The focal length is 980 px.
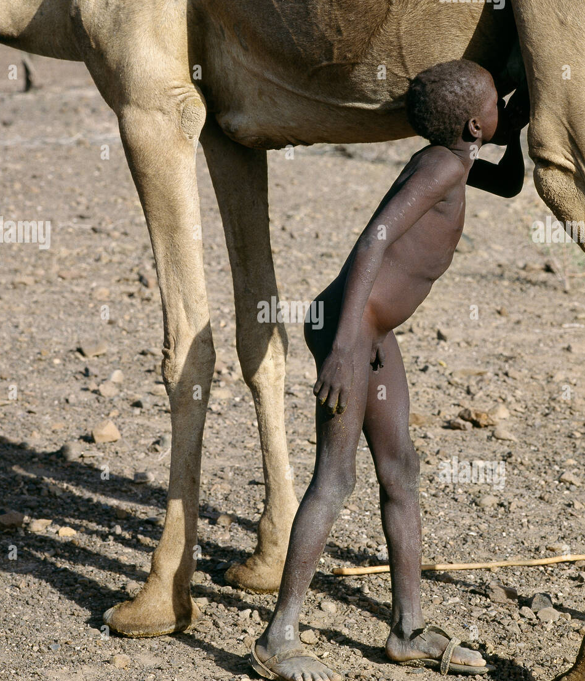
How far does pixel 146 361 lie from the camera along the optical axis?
7.10 m

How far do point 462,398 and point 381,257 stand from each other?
341cm

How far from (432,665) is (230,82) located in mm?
2356

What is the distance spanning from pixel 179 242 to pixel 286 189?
7.62m

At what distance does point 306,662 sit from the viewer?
3438 mm

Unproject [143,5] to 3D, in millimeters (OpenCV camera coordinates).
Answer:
(-569, -1276, 3742)

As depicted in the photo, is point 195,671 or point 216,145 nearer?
point 195,671

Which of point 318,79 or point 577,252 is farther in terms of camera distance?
point 577,252

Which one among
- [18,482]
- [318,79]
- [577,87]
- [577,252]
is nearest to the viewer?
[577,87]

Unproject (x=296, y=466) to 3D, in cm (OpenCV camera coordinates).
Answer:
(2, 71, 551)

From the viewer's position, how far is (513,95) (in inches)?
135

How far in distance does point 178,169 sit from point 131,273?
4.98 meters

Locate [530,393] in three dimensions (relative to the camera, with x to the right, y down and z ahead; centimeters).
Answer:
(157, 35, 649)

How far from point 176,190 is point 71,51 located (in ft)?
3.01

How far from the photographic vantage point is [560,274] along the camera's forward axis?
8.47 m

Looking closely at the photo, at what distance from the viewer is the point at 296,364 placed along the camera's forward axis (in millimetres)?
6976

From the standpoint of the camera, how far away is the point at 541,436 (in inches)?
231

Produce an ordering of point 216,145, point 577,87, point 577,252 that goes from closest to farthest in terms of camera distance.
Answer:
point 577,87, point 216,145, point 577,252

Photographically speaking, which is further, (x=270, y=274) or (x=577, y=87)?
(x=270, y=274)

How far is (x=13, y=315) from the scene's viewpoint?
785cm

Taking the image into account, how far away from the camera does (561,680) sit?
3.27m

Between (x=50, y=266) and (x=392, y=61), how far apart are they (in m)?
6.12

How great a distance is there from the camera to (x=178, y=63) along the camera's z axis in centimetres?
382
